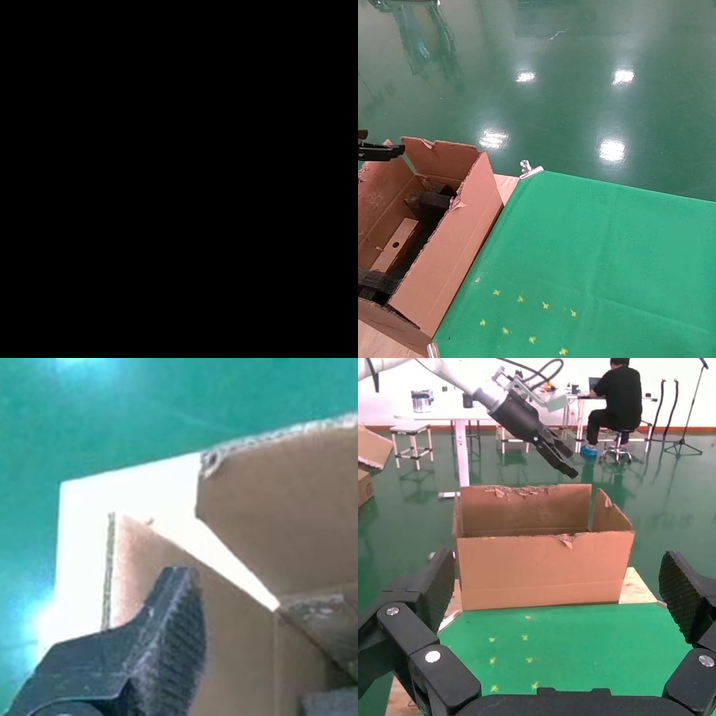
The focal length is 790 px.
Depth to the spot at pixel (155, 375), please. I need it in cm. Digits only.
Answer: 56.4
From where this photo was taken, how far away is the spot at pixel (122, 420)? I need it in cm. Digits only.
Answer: 56.2
Give me the range from the camera to the spot at pixel (99, 411). I need it in cm. Digits only.
Answer: 57.2
Depth to the spot at pixel (13, 544), please. I need it in cm. Digits only.
Answer: 56.5
Next, the distance between the spot at pixel (122, 420) and the spot at pixel (268, 418). I need it in cm. Digits only.
Answer: 10.3
Length of the straight line joining the spot at pixel (124, 435) and the spot at pixel (155, 375)? I need it in cm. Digits only.
Answer: 4.7
